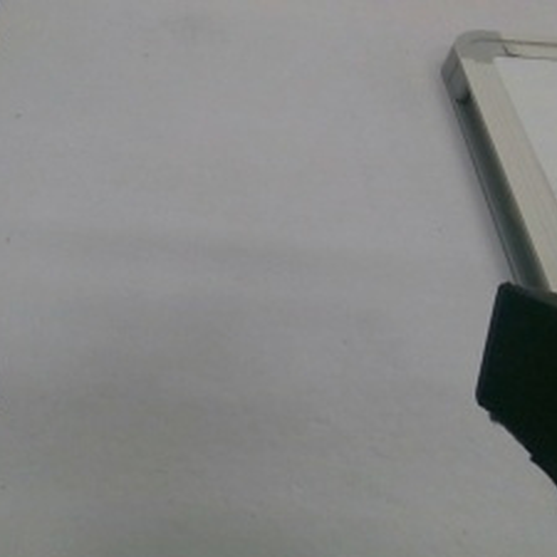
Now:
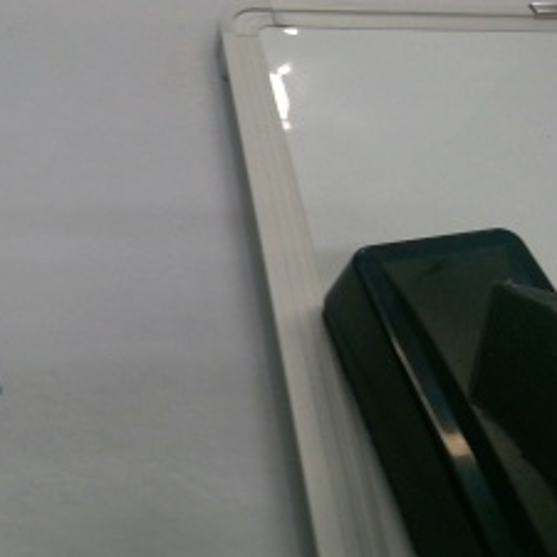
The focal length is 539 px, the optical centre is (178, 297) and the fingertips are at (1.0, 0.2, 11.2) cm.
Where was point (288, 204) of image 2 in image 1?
[552, 216]
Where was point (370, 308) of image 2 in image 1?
out of view
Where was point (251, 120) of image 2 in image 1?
[504, 141]
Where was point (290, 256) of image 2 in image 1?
out of view
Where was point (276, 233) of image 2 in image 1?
[548, 242]
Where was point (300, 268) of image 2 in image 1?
out of view
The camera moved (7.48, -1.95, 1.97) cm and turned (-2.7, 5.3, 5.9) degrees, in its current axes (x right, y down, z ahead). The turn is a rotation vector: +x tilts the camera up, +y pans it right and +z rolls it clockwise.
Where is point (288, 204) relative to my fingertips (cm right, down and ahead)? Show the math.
Match in image 1: (552, 216)
Lens distortion: small
Corrected for the turn = (552, 216) rotated by (2.7, -5.3, -5.9) degrees = (475, 161)
Parallax in x = 475 - 288 = 187 px
Pixels from centre = 475 - 178 = 297 px
Depth = (focal length × move right - pixels from centre × move ahead) / parallax = (539 × 7.48 - 297 × 1.97) / 187 = (4031.72 - 585.09) / 187 = 3446.63 / 187 = 18.4 cm
Right of the camera = (x - centre x) × depth / focal length = (288 - 178) × 18.4 / 539 = 3.8 cm
Down from the camera = (y - centre y) × depth / focal length = (204 - 297) × 18.4 / 539 = -3.2 cm
From the fingertips = (right, down, depth) - fingertips = (3.8, -3.2, 18.4) - (1.0, 0.2, 11.2) = (2.8, -3.4, 7.2) cm
Would closing now pinch that exact spot? no
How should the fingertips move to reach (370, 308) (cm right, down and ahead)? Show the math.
Match in image 1: out of view, so can't triangulate
Depth ≈ 13.0 cm
Right of the camera = (x - centre x) × depth / focal length = (370 - 178) × 13.0 / 539 = 4.6 cm
Down from the camera = (y - centre y) × depth / focal length = (308 - 297) × 13.0 / 539 = 0.3 cm
From the fingertips = (right, down, depth) - fingertips = (4.6, 0.3, 13.0) - (1.0, 0.2, 11.2) = (3.6, 0.1, 1.8) cm
Would closing now pinch that exact spot? no
